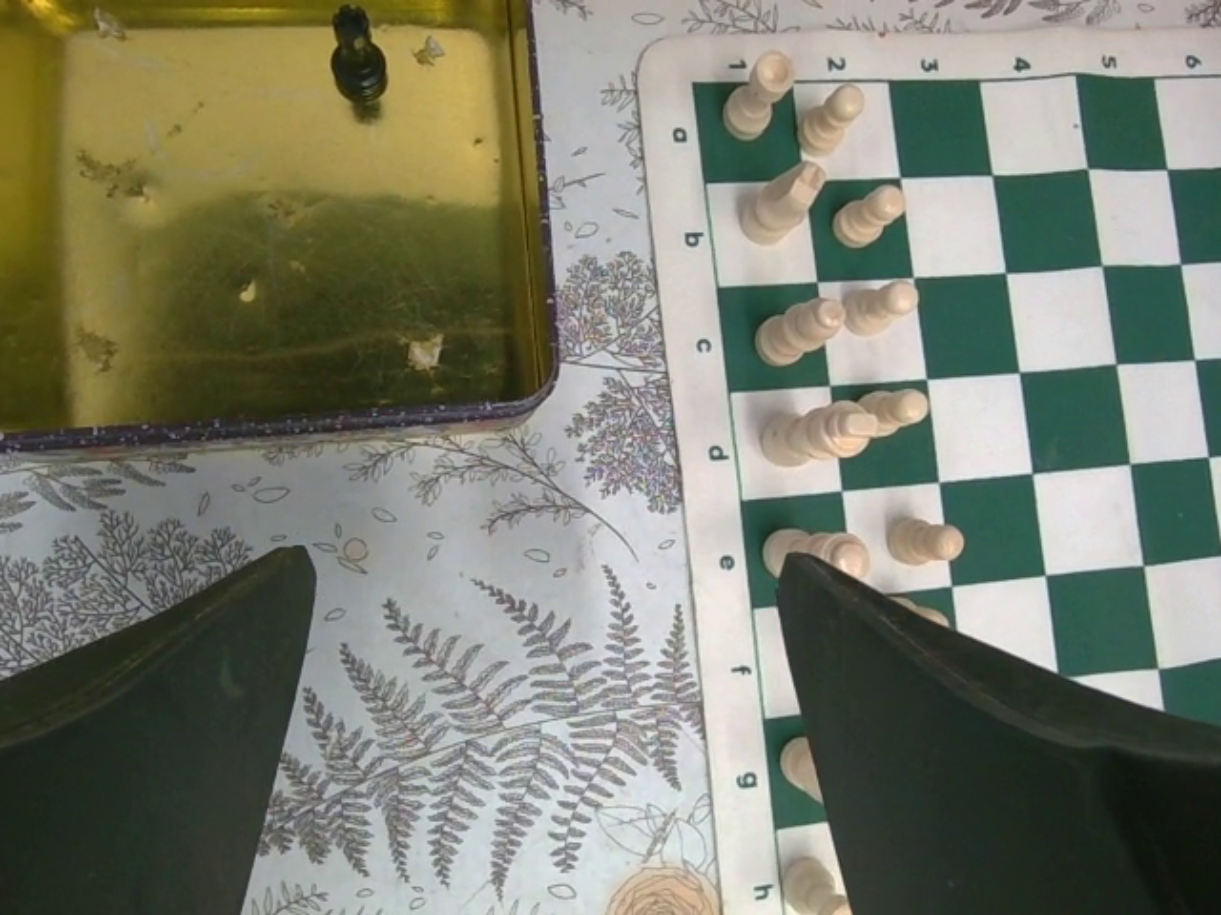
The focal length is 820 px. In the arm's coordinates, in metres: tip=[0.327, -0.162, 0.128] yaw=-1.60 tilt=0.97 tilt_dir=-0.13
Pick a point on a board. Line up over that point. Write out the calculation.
Board: pixel (1111, 351)
Spot straight below the gripper: (501, 558)
Gap right in the image ≈ 0.225 m
Gap up in the image ≈ 0.076 m
Image right, in the arm's axes = (cos(yaw), sin(yaw)) = (cos(-1.60), sin(-1.60)) = (-0.029, -1.000)
Image up, in the arm's axes = (-sin(yaw), cos(yaw)) = (1.000, -0.029)
Move = gap right · image right + gap up · image up = 0.225 · (-0.029, -1.000) + 0.076 · (1.000, -0.029) = (0.069, -0.227) m
New position = tip + move = (0.327, -0.162) + (0.069, -0.227) = (0.396, -0.389) m
Length of the move = √(0.069² + (-0.227)²) = 0.237 m
Lined up to begin with (within 0.02 m)? 0.237 ≥ 0.02, so no
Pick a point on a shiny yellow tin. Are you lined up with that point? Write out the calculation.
Shiny yellow tin: pixel (205, 256)
Spot straight below the gripper: (501, 558)
Gap right in the image ≈ -0.096 m
Gap up in the image ≈ 0.096 m
Image right, in the arm's axes = (cos(yaw), sin(yaw)) = (cos(-1.60), sin(-1.60)) = (-0.029, -1.000)
Image up, in the arm's axes = (-sin(yaw), cos(yaw)) = (1.000, -0.029)
Move = gap right · image right + gap up · image up = -0.096 · (-0.029, -1.000) + 0.096 · (1.000, -0.029) = (0.099, 0.093) m
New position = tip + move = (0.327, -0.162) + (0.099, 0.093) = (0.426, -0.069) m
Length of the move = √(0.099² + 0.093²) = 0.136 m
Lined up (within 0.02 m)? 0.136 ≥ 0.02, so no
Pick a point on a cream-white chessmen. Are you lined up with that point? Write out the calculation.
Cream-white chessmen: pixel (767, 84)
Spot straight below the gripper: (501, 558)
Gap right in the image ≈ 0.081 m
Gap up in the image ≈ 0.150 m
Image right, in the arm's axes = (cos(yaw), sin(yaw)) = (cos(-1.60), sin(-1.60)) = (-0.029, -1.000)
Image up, in the arm's axes = (-sin(yaw), cos(yaw)) = (1.000, -0.029)
Move = gap right · image right + gap up · image up = 0.081 · (-0.029, -1.000) + 0.150 · (1.000, -0.029) = (0.148, -0.085) m
New position = tip + move = (0.327, -0.162) + (0.148, -0.085) = (0.475, -0.247) m
Length of the move = √(0.148² + (-0.085)²) = 0.171 m
Lined up (within 0.02 m)? 0.171 ≥ 0.02, so no
